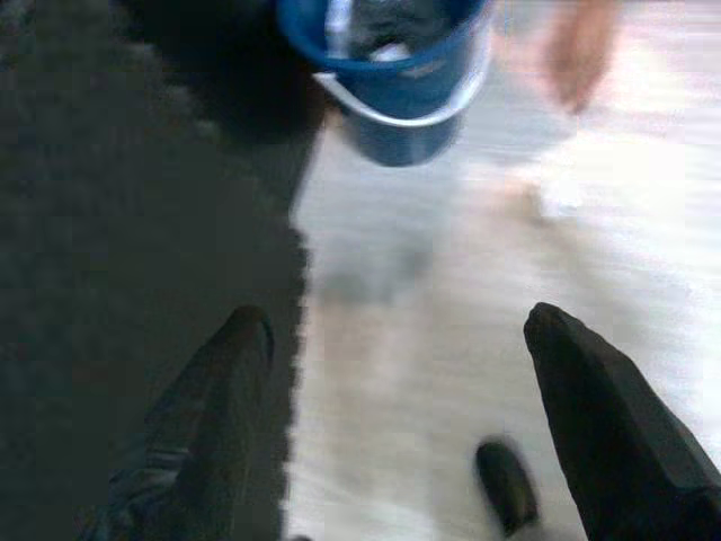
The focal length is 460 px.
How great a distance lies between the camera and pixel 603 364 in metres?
0.078

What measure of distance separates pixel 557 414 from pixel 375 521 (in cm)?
61.6

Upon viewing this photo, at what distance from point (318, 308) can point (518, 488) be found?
391mm

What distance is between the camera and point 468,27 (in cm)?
54.6

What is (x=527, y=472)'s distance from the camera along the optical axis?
0.601 meters

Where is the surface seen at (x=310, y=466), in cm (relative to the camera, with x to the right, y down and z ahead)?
(-7.9, 28.3, 66.2)

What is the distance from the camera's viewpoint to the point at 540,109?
80.8 centimetres

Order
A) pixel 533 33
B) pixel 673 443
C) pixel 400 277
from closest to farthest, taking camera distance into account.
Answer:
pixel 673 443 < pixel 400 277 < pixel 533 33

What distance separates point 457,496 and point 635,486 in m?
0.614

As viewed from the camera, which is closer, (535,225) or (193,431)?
(193,431)

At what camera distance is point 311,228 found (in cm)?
82.5

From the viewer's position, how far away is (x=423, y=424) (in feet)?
2.140

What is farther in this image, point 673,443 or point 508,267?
point 508,267

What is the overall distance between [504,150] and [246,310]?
0.774m

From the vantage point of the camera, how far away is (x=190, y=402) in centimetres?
7.0

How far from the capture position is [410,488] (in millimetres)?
625

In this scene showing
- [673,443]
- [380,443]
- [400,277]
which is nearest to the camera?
[673,443]

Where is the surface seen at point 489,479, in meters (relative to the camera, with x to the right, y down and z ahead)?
(0.161, 0.272, 0.594)

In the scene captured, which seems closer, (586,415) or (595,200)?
(586,415)

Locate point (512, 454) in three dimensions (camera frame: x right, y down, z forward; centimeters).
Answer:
(19.5, 24.5, 60.8)

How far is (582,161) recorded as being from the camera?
0.754 meters

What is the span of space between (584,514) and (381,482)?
61.2 cm

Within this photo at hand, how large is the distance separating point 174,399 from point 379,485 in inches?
24.76
